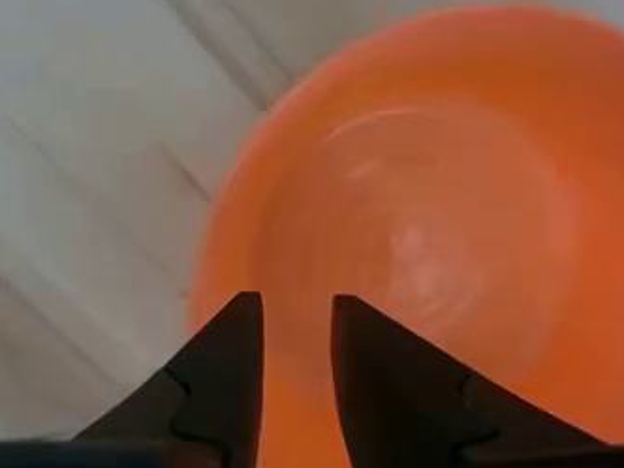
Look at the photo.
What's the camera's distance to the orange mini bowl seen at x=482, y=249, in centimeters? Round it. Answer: around 16 centimetres
